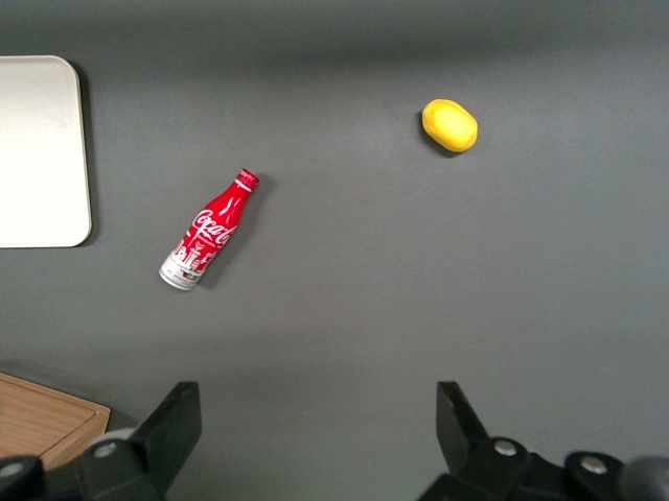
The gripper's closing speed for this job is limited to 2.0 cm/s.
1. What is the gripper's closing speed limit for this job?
The gripper's closing speed is limited to 2.0 cm/s.
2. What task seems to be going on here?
Possibly picking up tabletop objects
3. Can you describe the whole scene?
A plain gray surface holds a red and white Coca-Cola bottle lying on its side and a yellow, lemon-shaped object at the upper right. A white, round-cornered flat object is partly visible at the left edge, with part of a wooden item at the lower left. Two black gripper fingers reach in from the bottom of the view.
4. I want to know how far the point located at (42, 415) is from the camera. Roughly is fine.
About 57 cm.
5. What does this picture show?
It shows a gray surface with a few objects on it, including a red and white Coca-Cola bottle and a yellow lemon-like item, seen from above a robot gripper.
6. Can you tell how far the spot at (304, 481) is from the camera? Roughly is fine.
About 64 cm.
